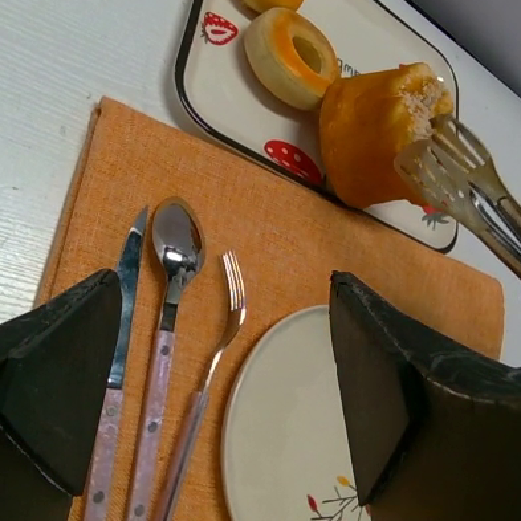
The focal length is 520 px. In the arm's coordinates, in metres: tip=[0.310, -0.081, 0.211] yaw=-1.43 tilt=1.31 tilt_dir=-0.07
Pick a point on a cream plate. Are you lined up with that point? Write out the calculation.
Cream plate: at (288, 484)
Where the gripper would land, going straight down: (26, 347)
Error right in the image ≈ 0.186 m
Error up in the image ≈ -0.081 m
Image right, in the arm's axes = (cos(yaw), sin(yaw)) = (cos(-1.43), sin(-1.43)) = (0.140, -0.990)
Image up, in the arm's axes = (-sin(yaw), cos(yaw)) = (0.990, 0.140)
Move = error right * image right + error up * image up = 0.186 * (0.140, -0.990) + (-0.081) * (0.990, 0.140) = (-0.054, -0.195) m
Target = tip + move = (0.310, -0.081) + (-0.054, -0.195) = (0.256, -0.276) m
Length of the move = sqrt((-0.054)^2 + (-0.195)^2) = 0.202 m
Lined up (within 0.02 m)? 0.202 >= 0.02, so no
